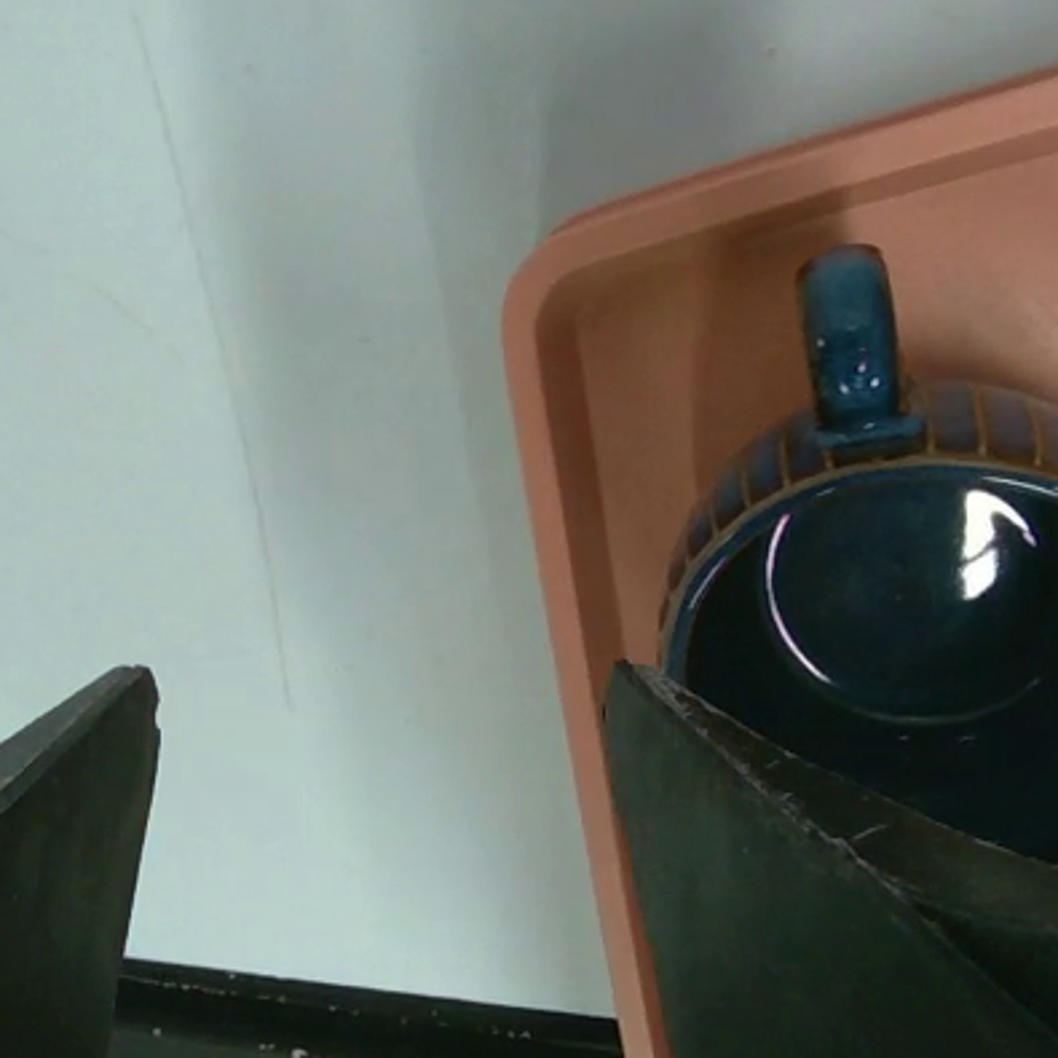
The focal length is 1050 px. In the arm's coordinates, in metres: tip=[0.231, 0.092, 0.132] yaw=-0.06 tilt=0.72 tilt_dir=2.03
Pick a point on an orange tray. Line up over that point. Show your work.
Orange tray: at (1051, 210)
Spot straight below the gripper: (538, 543)
Error right in the image ≈ 0.088 m
Error up in the image ≈ 0.066 m
Image right, in the arm's axes = (cos(yaw), sin(yaw)) = (cos(-0.06), sin(-0.06)) = (0.998, -0.060)
Image up, in the arm's axes = (-sin(yaw), cos(yaw)) = (0.060, 0.998)
Move = error right * image right + error up * image up = 0.088 * (0.998, -0.060) + 0.066 * (0.060, 0.998) = (0.092, 0.061) m
Goal = tip + move = (0.231, 0.092) + (0.092, 0.061) = (0.323, 0.153) m
Distance to move = sqrt(0.092^2 + 0.061^2) = 0.110 m
Lined up before moving (within 0.02 m)? 0.110 >= 0.02, so no
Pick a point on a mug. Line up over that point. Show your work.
Mug: at (938, 590)
Spot straight below the gripper: (538, 543)
Error right in the image ≈ 0.077 m
Error up in the image ≈ -0.004 m
Image right, in the arm's axes = (cos(yaw), sin(yaw)) = (cos(-0.06), sin(-0.06)) = (0.998, -0.060)
Image up, in the arm's axes = (-sin(yaw), cos(yaw)) = (0.060, 0.998)
Move = error right * image right + error up * image up = 0.077 * (0.998, -0.060) + (-0.004) * (0.060, 0.998) = (0.077, -0.009) m
Goal = tip + move = (0.231, 0.092) + (0.077, -0.009) = (0.308, 0.083) m
Distance to move = sqrt(0.077^2 + (-0.009)^2) = 0.078 m
Lined up before moving (within 0.02 m)? 0.078 >= 0.02, so no
